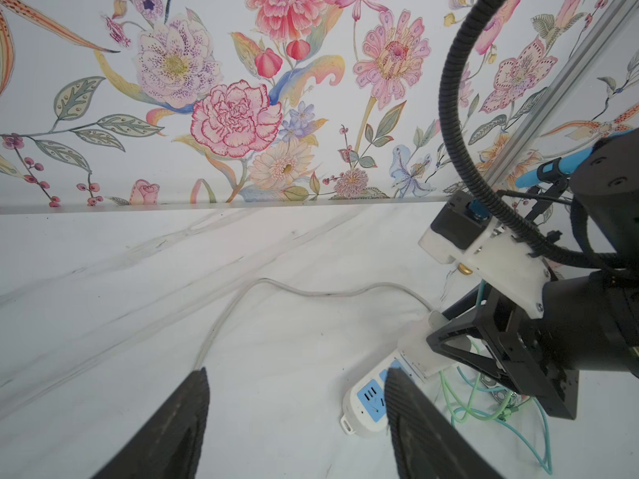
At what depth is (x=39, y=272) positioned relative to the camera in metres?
0.337

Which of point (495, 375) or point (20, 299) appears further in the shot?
point (20, 299)

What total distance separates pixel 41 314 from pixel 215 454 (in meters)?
0.266

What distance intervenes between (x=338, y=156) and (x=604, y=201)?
49.0 cm

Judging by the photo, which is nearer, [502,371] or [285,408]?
[502,371]

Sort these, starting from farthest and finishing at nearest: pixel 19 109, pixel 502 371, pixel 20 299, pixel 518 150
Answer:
1. pixel 518 150
2. pixel 19 109
3. pixel 20 299
4. pixel 502 371

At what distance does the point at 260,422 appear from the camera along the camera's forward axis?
0.306 m

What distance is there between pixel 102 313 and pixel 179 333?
3.96 inches

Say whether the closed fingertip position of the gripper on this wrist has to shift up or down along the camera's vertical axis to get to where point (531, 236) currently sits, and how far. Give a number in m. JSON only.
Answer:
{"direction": "up", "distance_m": 0.051}

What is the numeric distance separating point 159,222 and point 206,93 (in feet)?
0.718

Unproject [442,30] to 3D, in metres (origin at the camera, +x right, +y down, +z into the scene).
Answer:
(0.220, -0.355, 0.498)

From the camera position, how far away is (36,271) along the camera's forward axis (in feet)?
1.109

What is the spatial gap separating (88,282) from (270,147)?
1.169 ft

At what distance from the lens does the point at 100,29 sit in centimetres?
31.7

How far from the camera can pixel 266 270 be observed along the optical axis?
0.449 m

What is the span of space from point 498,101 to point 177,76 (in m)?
0.703

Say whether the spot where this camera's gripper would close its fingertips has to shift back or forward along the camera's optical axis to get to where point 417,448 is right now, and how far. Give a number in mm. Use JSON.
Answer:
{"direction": "back", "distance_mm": 18}

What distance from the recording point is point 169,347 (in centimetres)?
32.7

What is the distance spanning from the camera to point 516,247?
0.205m

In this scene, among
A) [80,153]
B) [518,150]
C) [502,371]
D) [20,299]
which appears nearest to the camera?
[502,371]

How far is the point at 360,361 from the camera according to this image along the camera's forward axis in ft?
1.283

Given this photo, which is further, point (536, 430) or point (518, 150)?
point (518, 150)

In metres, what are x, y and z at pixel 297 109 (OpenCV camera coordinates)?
(-0.042, -0.224, 0.486)

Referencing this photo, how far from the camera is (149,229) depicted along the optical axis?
435 millimetres

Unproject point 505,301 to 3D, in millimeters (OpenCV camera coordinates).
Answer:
(136, 43, 211)

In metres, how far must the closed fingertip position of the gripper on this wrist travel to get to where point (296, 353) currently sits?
0.292

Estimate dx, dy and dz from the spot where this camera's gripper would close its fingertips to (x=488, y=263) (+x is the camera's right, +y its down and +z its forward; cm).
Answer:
(12.5, -3.3, 10.3)
